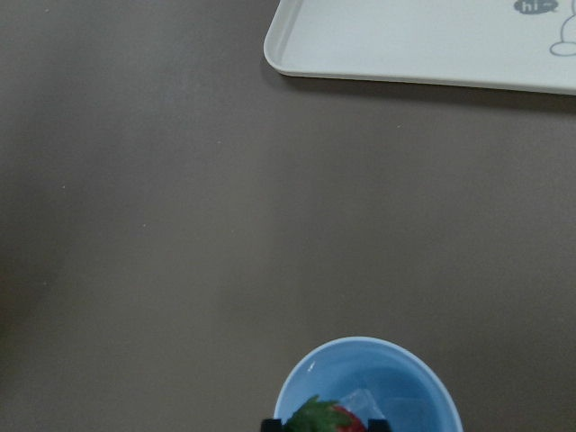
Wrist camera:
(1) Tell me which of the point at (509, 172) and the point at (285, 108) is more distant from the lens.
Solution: point at (285, 108)
